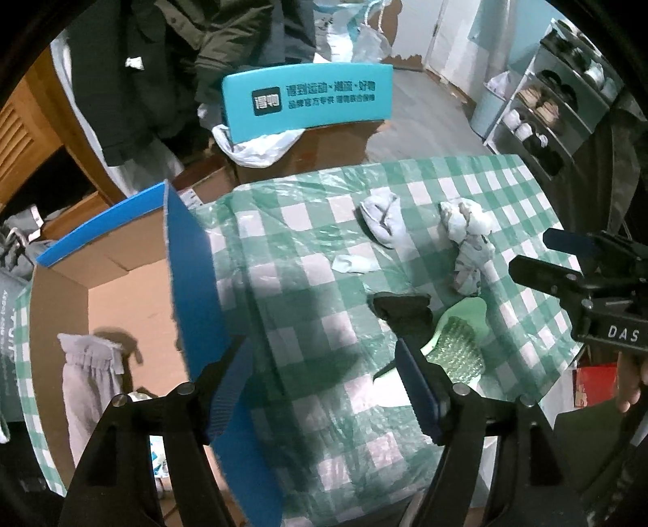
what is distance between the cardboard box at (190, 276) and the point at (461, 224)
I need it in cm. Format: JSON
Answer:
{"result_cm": 30.5}
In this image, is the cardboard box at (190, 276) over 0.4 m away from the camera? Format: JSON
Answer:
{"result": false}
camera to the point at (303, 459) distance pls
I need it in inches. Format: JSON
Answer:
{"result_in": 7.3}
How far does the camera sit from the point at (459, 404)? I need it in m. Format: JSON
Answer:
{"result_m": 0.062}
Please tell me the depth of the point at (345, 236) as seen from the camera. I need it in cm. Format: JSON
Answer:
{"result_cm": 28.6}
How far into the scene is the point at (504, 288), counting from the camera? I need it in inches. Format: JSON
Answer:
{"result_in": 11.3}
